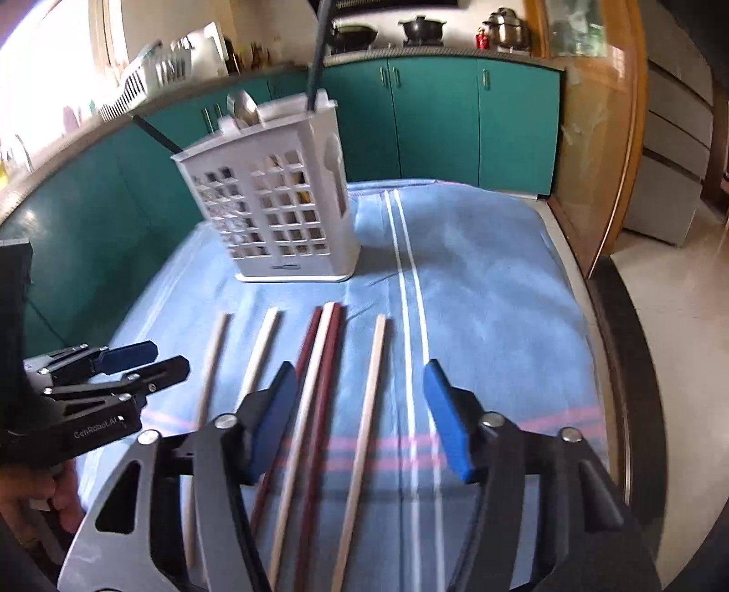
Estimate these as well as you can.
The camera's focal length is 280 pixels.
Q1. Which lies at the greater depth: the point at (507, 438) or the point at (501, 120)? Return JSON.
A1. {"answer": "point at (501, 120)"}

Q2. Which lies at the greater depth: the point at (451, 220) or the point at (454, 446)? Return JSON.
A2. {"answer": "point at (451, 220)"}

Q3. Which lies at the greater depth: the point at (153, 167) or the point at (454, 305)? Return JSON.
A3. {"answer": "point at (153, 167)"}

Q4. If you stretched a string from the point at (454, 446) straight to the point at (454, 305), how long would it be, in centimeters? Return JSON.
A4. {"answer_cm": 17.0}

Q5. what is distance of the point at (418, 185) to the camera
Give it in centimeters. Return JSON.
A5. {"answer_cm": 36.3}

